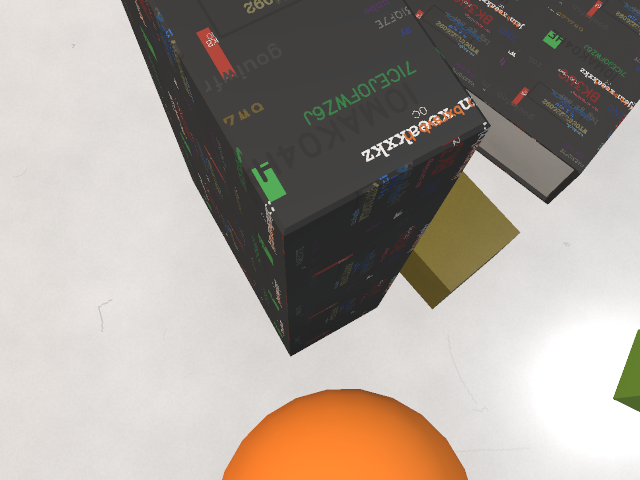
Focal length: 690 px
The distance from the camera to the block at (457,242) comes out to 25 cm.
Measured from the camera, point (428,291) is 27 cm away.
Relative to the camera, the box at (311,141) sits at a depth of 11 cm.
The direct distance between the block at (457,242) and point (372,467) works out to 9 cm.
